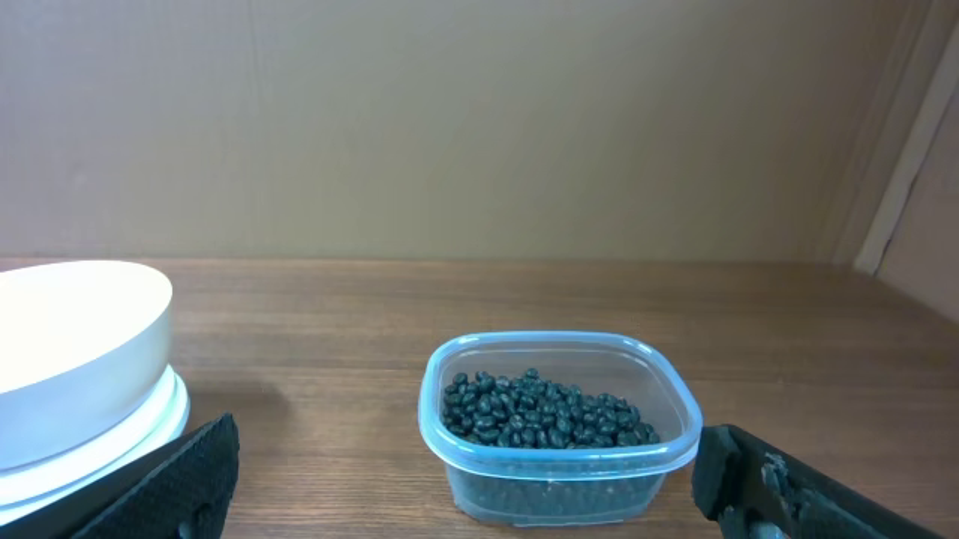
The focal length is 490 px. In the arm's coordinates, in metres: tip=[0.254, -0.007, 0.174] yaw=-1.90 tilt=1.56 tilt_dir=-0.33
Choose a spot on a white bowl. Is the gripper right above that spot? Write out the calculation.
White bowl: pixel (84, 319)
Going straight down, the gripper lands: below the image
Offset right in the image ≈ -0.292 m
Offset up in the image ≈ 0.240 m
Image right, in the arm's axes = (cos(yaw), sin(yaw)) = (cos(-1.90), sin(-1.90)) = (-0.323, -0.946)
Image up, in the arm's axes = (-sin(yaw), cos(yaw)) = (0.946, -0.323)
Move = offset right · image right + offset up · image up = -0.292 · (-0.323, -0.946) + 0.240 · (0.946, -0.323) = (0.321, 0.199) m
New position = tip + move = (0.254, -0.007) + (0.321, 0.199) = (0.575, 0.192) m
Length of the move = √(0.321² + 0.199²) = 0.378 m
Lined up (within 0.02 m)? 0.378 ≥ 0.02, so no
